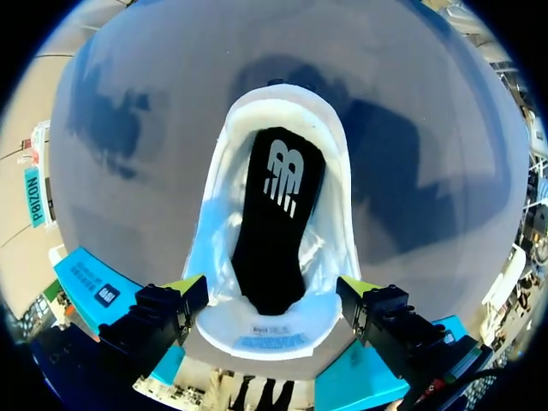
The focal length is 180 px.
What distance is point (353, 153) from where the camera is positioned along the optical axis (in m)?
0.17

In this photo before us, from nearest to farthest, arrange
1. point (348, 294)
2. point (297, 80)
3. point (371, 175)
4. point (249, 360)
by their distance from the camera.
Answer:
point (348, 294), point (297, 80), point (371, 175), point (249, 360)

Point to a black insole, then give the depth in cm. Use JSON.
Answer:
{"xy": [274, 223], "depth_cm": 15.1}

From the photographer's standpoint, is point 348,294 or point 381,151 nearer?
point 348,294

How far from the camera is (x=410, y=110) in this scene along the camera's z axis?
5.38 inches

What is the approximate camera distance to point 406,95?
5.16 inches

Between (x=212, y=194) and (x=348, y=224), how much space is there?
0.302 feet

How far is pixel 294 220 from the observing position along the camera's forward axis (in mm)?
148

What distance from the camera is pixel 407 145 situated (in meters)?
0.15

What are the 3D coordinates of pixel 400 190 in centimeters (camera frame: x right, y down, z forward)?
(14.6, -2.2, 16.9)

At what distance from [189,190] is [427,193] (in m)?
0.29

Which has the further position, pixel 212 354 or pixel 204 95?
pixel 212 354

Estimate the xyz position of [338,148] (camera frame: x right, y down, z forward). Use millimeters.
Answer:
(32, -30, 80)

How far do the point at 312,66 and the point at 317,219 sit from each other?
154 millimetres

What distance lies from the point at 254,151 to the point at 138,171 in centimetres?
18.5

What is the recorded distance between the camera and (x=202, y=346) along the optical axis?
0.34 m

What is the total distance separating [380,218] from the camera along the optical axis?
184 mm

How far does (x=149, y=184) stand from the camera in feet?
0.67
